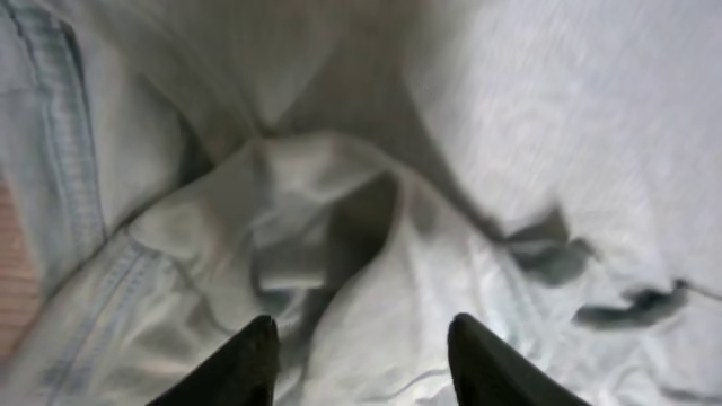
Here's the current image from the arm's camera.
Query: By how much should the gripper move forward to bring its tips level with the cloth at [392, 122]? I need it in centimetres. Reply in plain English.
Result: The approach-axis offset between the TCP and the cloth at [392, 122] is 7.4 centimetres.
Query: The cloth at [392, 122] relative to the end effector axis, up/down, as seen from the wrist camera? I need it in centimetres. Reply in plain English.
Result: In the gripper's own frame, the cloth at [392, 122]'s up/down displacement from the approach line is 3.7 centimetres up.
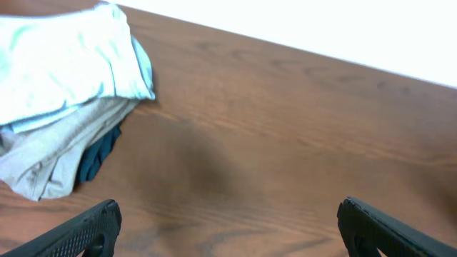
Query: By how much should the gripper move forward to bring its tips level with the tan garment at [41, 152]? I need it in centimetres. Reply in plain English.
Result: The approach-axis offset between the TCP and the tan garment is 18.2 centimetres.
Query: The cloth at [72, 50] relative to the end effector axis, up/down, as seen from the wrist camera? I need it in centimetres. Reply in plain English.
Result: In the gripper's own frame, the cloth at [72, 50]'s up/down displacement from the approach line is 3.0 centimetres up.
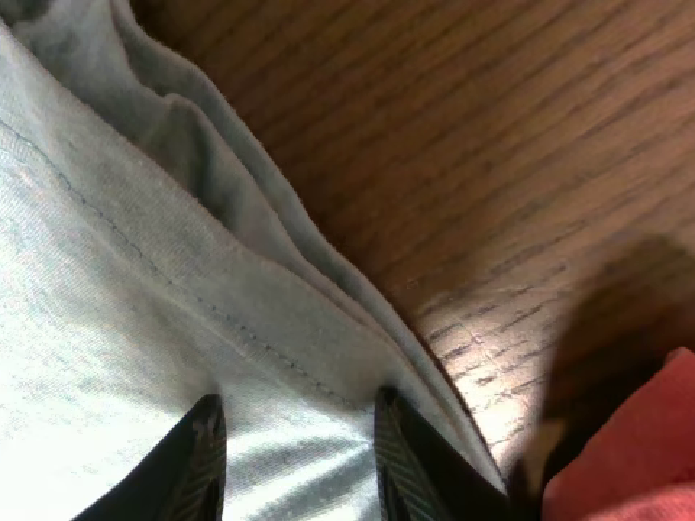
Query: By how much should the gripper move forward to bring its tips level with the cloth at [94, 275]? I need it in centimetres. Reply in plain English.
Result: The approach-axis offset between the TCP and the cloth at [94, 275] is 0.8 centimetres.
Query: The cloth at [94, 275] relative to the end effector axis, up/down, as seen from the wrist camera? I need it in centimetres. Reply in plain English.
Result: In the gripper's own frame, the cloth at [94, 275]'s up/down displacement from the approach line is 3.1 centimetres up.
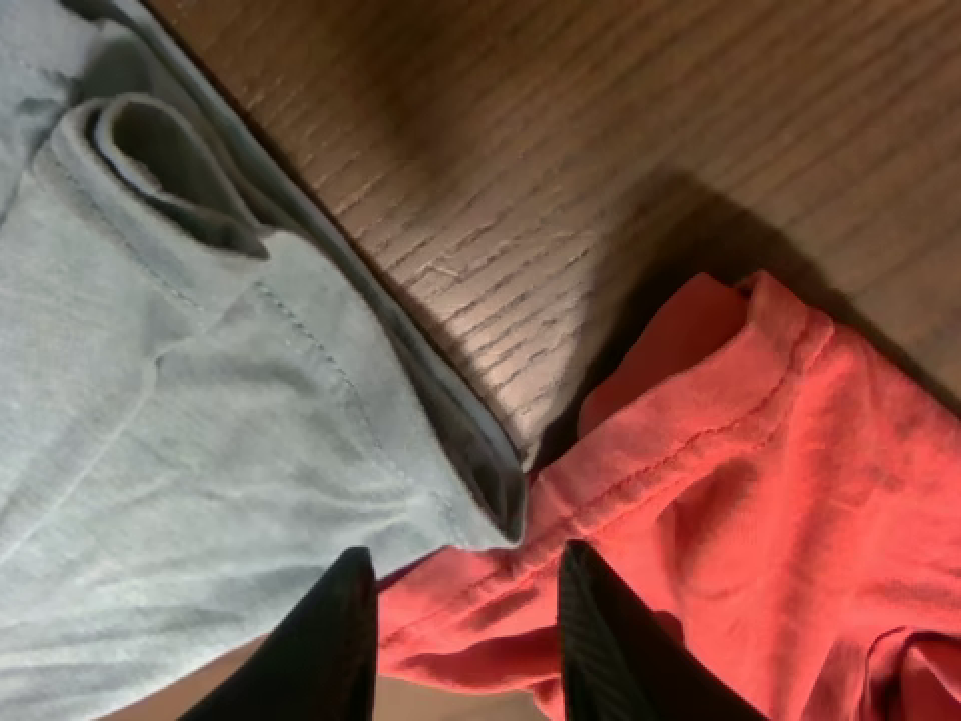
Query: By how much should the gripper move forward to bring its tips level with the red garment at [865, 569]? I need it in centimetres. Reply in plain English.
Result: The approach-axis offset between the TCP and the red garment at [865, 569] is 4.8 centimetres.
